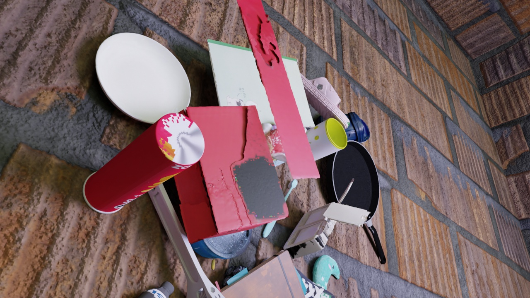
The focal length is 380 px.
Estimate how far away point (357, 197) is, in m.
1.023
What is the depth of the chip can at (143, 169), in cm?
51.7
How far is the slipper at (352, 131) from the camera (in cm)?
111.2
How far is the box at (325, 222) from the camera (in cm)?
79.1
